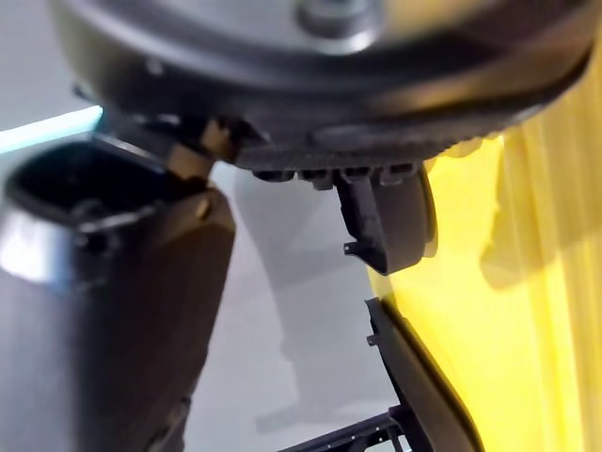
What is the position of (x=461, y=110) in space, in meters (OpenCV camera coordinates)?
(0.029, -0.024, 0.055)

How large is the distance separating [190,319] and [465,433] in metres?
0.297

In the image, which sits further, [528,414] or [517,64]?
[528,414]

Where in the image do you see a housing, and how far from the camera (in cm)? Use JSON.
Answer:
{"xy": [395, 220], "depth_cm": 20.7}

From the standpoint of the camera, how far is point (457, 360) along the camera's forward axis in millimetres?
260

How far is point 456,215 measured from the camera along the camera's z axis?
0.193 meters

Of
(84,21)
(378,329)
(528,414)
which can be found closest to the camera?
(84,21)

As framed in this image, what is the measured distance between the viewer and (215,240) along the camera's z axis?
63 mm

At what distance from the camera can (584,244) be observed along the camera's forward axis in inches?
4.21

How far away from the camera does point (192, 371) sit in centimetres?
6.4

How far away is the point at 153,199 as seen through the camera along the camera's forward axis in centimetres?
4.7

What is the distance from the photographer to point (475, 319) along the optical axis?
0.209m

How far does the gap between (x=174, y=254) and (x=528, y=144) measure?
0.142 metres

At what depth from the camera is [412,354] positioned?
34.4cm

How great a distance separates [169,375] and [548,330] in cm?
16.7

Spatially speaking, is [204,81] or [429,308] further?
[429,308]

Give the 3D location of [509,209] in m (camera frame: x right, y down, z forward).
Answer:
(0.100, -0.012, 0.142)
